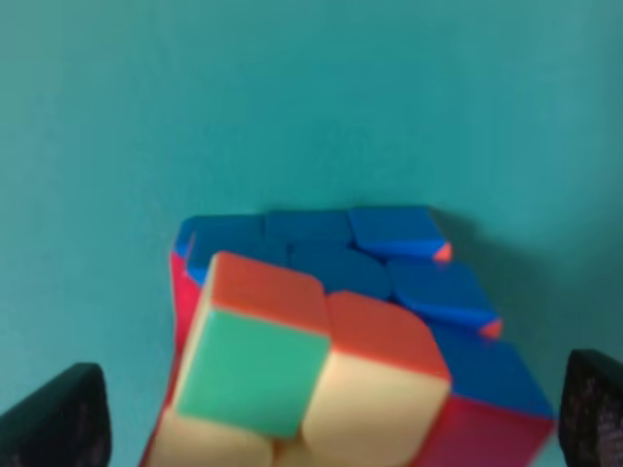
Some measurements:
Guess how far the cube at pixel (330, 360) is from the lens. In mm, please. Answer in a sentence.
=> Looking through the camera, the cube at pixel (330, 360) is about 87 millimeters away.
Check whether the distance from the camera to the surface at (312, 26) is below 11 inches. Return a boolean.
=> true
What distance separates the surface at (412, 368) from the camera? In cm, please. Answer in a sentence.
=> From where the picture was taken, the surface at (412, 368) is about 8.8 centimeters away.
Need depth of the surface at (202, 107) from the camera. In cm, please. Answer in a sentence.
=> The surface at (202, 107) lies at roughly 13.3 centimeters from the camera.
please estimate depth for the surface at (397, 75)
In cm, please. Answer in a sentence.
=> The surface at (397, 75) has a depth from the camera of 13.2 centimeters.
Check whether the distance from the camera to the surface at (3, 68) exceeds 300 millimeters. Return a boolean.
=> false
